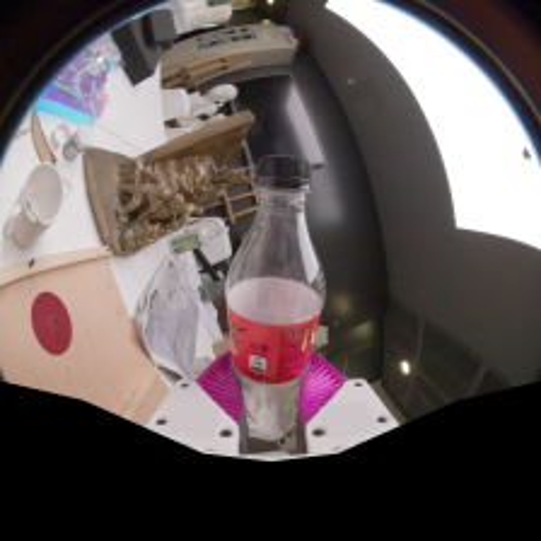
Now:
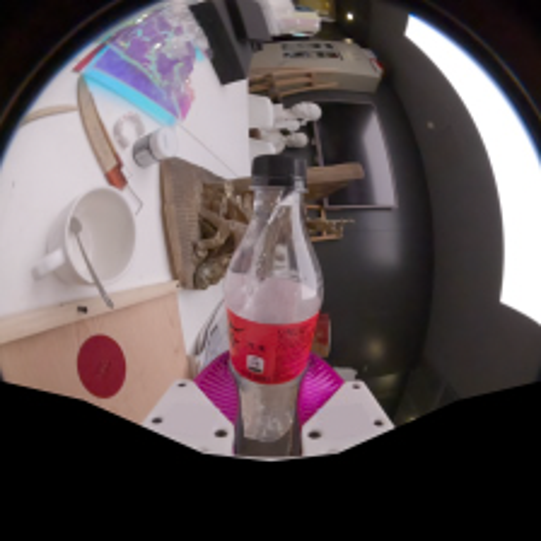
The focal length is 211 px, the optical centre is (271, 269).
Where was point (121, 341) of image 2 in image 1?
[65, 299]
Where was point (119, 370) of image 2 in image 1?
[66, 328]
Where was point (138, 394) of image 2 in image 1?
[86, 354]
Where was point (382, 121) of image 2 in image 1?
[301, 87]
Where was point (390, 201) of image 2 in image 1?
[318, 159]
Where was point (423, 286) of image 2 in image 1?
[371, 231]
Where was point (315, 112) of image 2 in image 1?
[230, 92]
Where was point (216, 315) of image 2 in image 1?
[153, 281]
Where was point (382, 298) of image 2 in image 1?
[332, 251]
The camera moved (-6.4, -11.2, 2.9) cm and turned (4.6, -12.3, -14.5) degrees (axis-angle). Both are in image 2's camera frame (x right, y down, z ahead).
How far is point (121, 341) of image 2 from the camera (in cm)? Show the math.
Match in image 1: (65, 299)
Lens distortion: too large to triangulate
Depth by eye ≈ 22.4 cm
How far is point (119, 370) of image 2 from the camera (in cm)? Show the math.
Match in image 1: (66, 328)
Lens distortion: too large to triangulate
Depth by eye ≈ 20.2 cm
